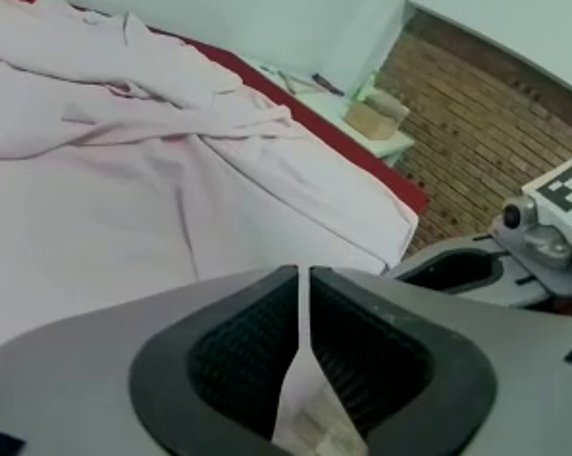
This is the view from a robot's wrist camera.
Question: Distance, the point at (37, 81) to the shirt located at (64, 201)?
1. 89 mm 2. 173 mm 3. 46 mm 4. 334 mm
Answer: 2.

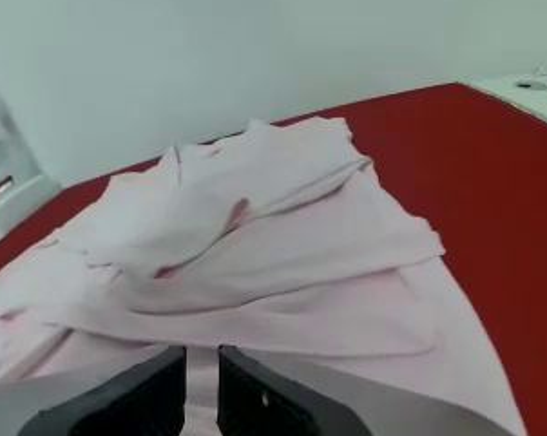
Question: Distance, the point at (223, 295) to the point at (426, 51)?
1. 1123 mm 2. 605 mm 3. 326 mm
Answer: 2.

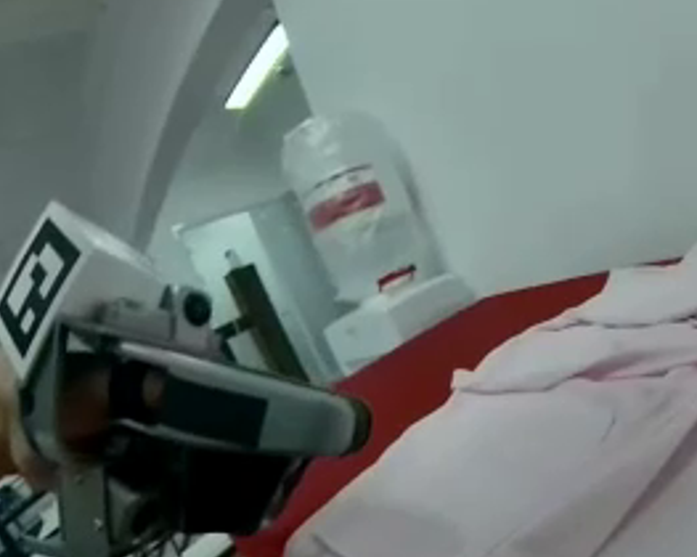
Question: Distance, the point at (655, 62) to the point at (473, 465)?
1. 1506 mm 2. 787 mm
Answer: 2.

